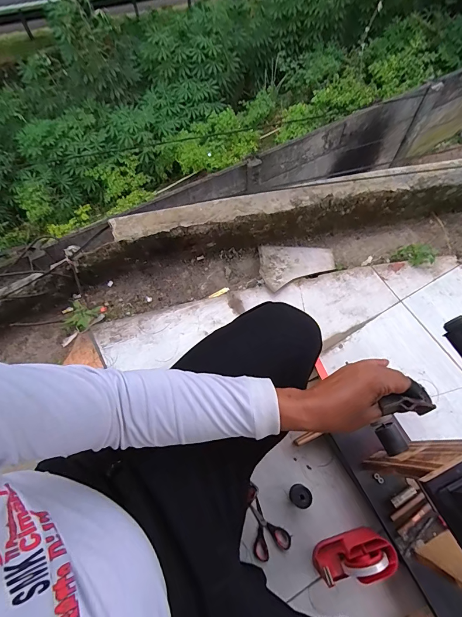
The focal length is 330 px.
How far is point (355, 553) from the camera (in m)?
0.624
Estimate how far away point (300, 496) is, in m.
0.706
